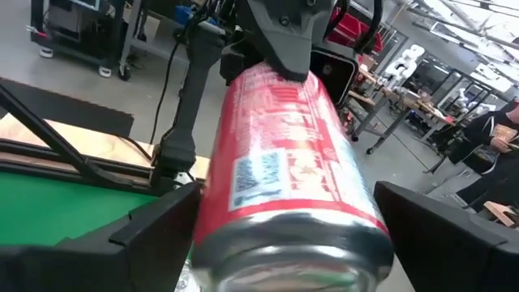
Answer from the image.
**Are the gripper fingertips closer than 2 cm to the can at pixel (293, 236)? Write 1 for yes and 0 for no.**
0

